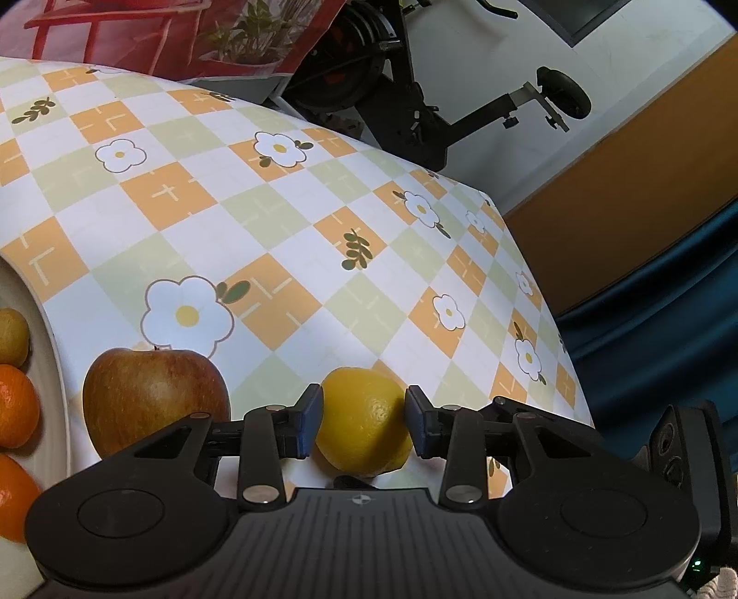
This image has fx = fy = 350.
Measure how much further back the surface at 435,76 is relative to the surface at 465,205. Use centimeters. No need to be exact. Subtracting the depth of the surface at 465,205 from that of the surface at 435,76 gives 65 centimetres.
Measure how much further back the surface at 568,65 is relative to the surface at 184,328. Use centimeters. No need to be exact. Subtracting the depth of the surface at 184,328 from that of the surface at 568,65 gives 69 centimetres.
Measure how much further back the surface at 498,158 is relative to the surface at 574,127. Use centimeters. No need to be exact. Subtracting the depth of the surface at 574,127 from that of the surface at 498,158 gives 23 centimetres.
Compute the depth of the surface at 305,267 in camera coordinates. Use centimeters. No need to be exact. The surface at 305,267 appears at a camera distance of 25 centimetres.
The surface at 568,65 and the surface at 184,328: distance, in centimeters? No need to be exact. A straight line from the surface at 568,65 to the surface at 184,328 would be 146 centimetres long.
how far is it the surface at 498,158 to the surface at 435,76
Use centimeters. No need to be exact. A string stretched from the surface at 498,158 to the surface at 435,76 would measure 43 centimetres.
